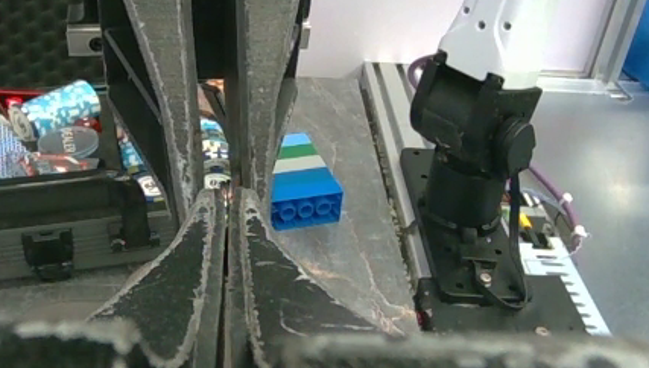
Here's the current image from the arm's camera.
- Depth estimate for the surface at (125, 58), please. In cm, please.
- approx. 18.1 cm
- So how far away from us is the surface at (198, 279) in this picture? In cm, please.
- approx. 9.4 cm
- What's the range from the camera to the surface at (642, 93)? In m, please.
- approx. 0.840 m
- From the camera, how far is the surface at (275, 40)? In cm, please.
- approx. 15.8 cm
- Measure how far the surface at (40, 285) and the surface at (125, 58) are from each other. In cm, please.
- approx. 35.0 cm
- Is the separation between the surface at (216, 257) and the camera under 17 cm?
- yes
